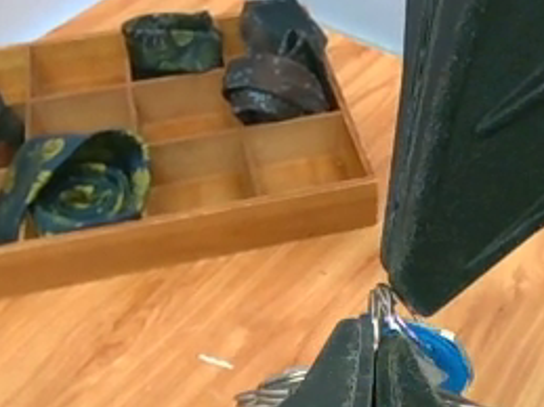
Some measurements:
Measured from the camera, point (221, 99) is 73 centimeters away.
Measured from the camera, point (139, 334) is 60 centimeters away.
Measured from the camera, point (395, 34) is 88 centimeters away.
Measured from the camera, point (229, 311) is 60 centimeters away.
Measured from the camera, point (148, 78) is 74 centimeters away.
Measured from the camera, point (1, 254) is 60 centimeters away.
